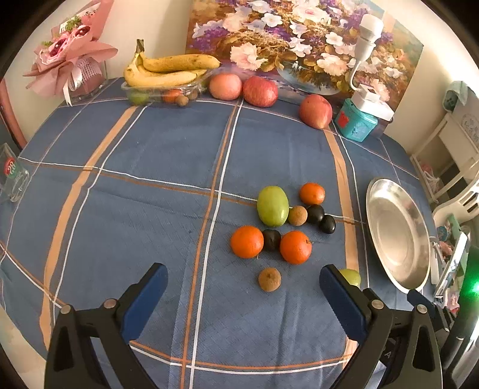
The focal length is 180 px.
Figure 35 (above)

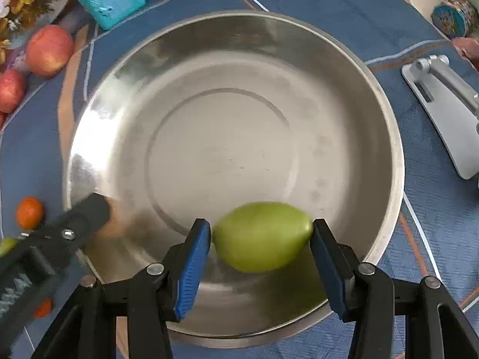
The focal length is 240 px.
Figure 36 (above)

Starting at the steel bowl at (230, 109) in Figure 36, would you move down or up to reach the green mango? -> down
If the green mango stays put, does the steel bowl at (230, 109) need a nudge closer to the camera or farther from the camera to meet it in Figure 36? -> closer
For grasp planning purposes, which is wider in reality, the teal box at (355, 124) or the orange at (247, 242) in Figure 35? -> teal box
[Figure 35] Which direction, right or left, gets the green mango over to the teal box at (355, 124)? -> right
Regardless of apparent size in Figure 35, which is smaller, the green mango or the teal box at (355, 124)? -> green mango
